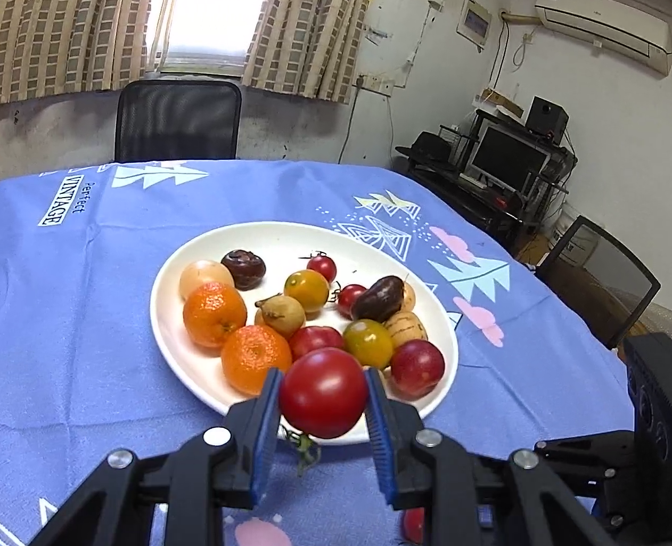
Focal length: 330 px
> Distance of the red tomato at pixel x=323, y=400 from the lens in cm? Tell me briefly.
Around 9.4 cm.
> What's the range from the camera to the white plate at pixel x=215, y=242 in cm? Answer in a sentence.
I'd say 29.5 cm.
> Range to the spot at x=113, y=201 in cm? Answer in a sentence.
I'd say 35.2 cm.
